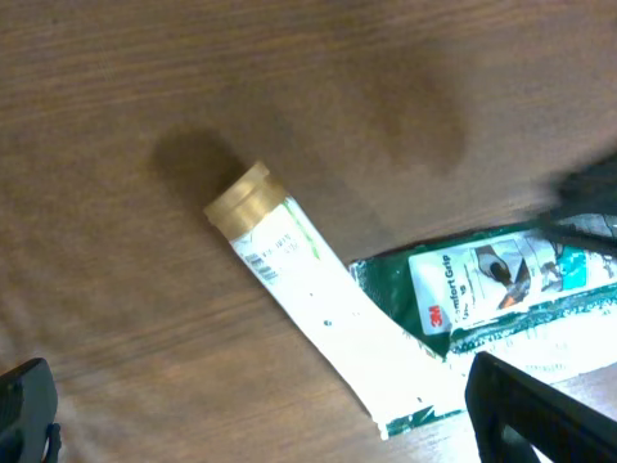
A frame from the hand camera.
Comparing the gold cap seen at (x=255, y=194) with the small crinkly green packet, which one lies farther from the fingertips of the gripper? Answer: the small crinkly green packet
Given the location of the small crinkly green packet seen at (x=512, y=295), what camera-frame translation (left/right, up/down, forward/back) would bring the barcode seen at (x=264, y=270) to it? Measure in centimeters. Answer: right: 18.8 cm, down: 2.5 cm, forward: 6.3 cm
